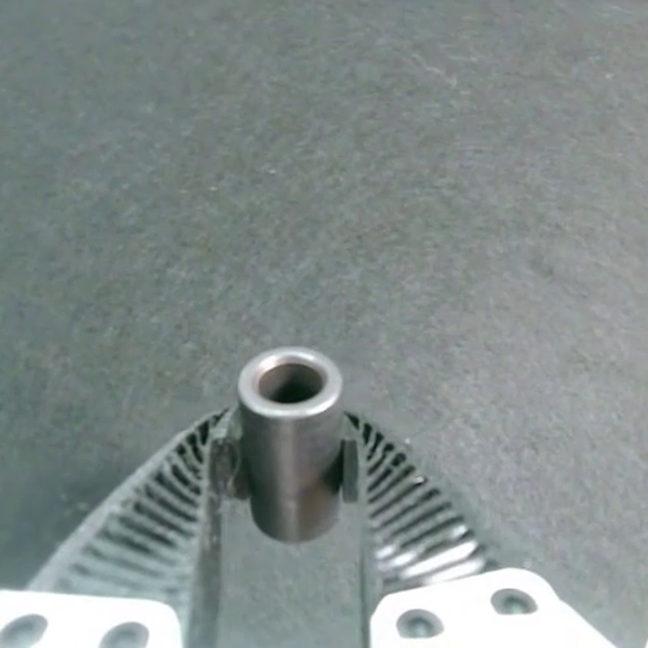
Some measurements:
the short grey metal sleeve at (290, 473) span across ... 1.9 centimetres
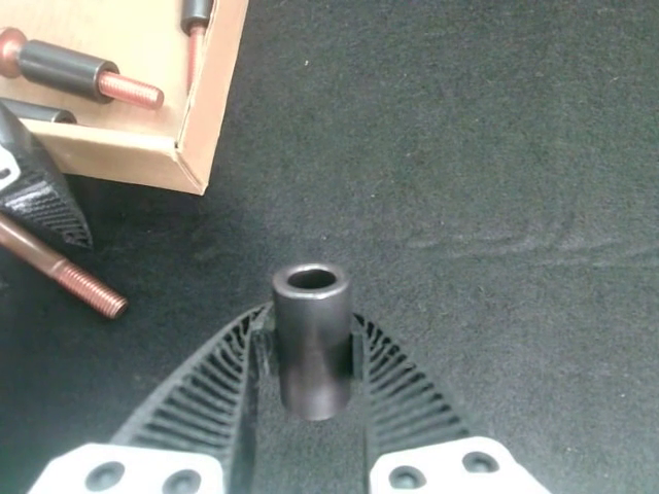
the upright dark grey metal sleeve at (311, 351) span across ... 2.0 centimetres
